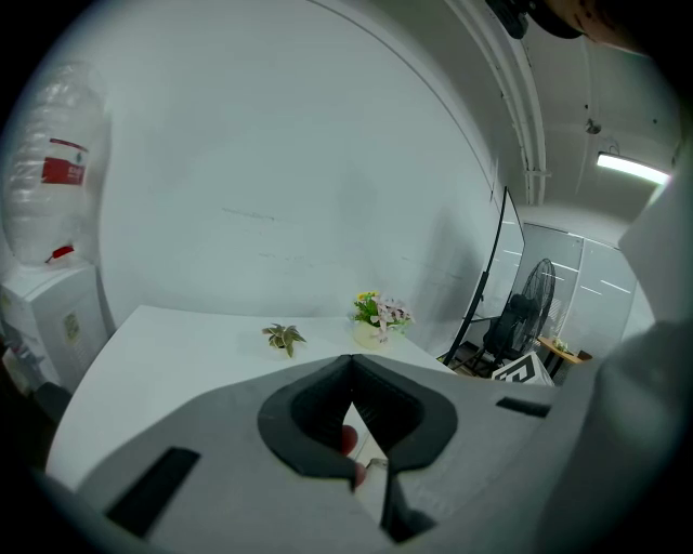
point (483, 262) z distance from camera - 68 in
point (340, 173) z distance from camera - 21 in
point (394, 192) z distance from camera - 27 in
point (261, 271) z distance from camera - 20 in
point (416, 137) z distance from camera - 26 in
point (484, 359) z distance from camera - 81 in
